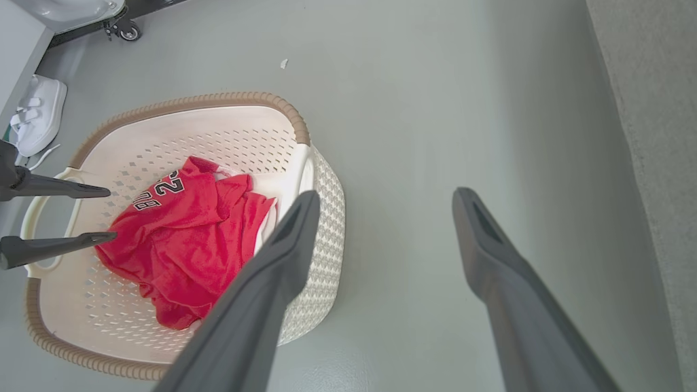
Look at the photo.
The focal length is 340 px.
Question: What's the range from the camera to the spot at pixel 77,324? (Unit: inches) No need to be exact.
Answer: Somewhere near 13 in.

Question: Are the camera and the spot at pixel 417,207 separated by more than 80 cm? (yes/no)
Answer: no

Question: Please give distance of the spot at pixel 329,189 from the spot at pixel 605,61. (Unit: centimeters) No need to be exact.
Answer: About 25 cm apart.

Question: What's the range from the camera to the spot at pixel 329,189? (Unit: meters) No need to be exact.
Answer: It's roughly 0.32 m from the lens.

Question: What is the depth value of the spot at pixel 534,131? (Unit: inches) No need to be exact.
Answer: That's 14 in.

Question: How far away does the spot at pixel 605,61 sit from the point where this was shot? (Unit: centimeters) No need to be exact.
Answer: Depth: 23 cm.

